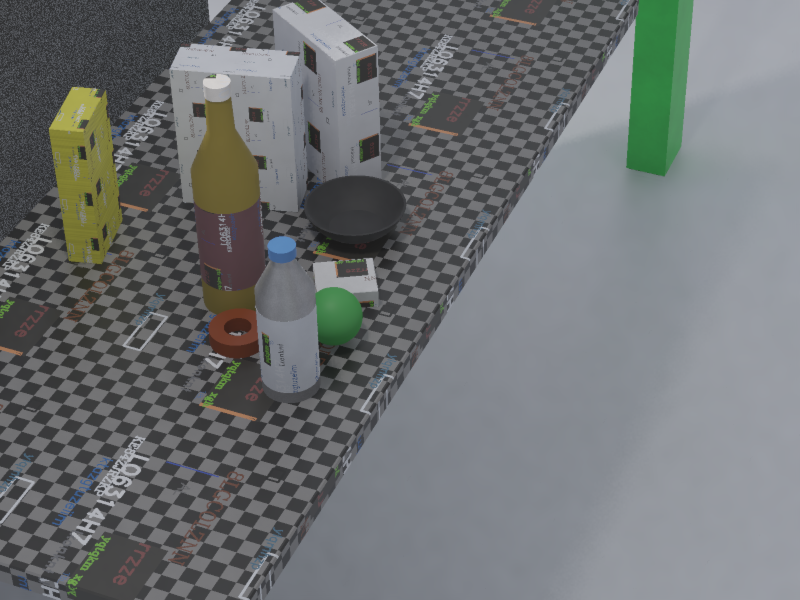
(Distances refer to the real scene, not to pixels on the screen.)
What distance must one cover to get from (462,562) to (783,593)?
0.468 meters

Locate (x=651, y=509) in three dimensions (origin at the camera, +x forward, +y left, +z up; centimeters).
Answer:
(303.7, -38.1, -31.8)

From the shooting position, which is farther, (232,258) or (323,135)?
(323,135)

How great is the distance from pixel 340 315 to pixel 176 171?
429 mm

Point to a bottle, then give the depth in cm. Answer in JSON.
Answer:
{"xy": [226, 206], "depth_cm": 223.7}

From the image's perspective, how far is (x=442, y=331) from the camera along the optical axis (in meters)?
3.375

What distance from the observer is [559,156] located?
377.1 centimetres

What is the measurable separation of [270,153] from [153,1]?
70.2 centimetres

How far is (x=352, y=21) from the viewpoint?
9.361 feet

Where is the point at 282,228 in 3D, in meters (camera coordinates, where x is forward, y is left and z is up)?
(2.472, 0.145, 0.088)

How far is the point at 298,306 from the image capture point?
7.014ft

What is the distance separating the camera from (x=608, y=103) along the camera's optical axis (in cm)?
390.8

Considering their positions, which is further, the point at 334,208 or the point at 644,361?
the point at 644,361

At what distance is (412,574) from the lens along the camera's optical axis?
9.650ft

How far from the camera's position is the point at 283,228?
8.109ft

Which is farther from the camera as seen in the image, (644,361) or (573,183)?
(573,183)

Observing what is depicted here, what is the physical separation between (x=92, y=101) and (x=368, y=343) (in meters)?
0.433

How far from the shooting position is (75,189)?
2.355m
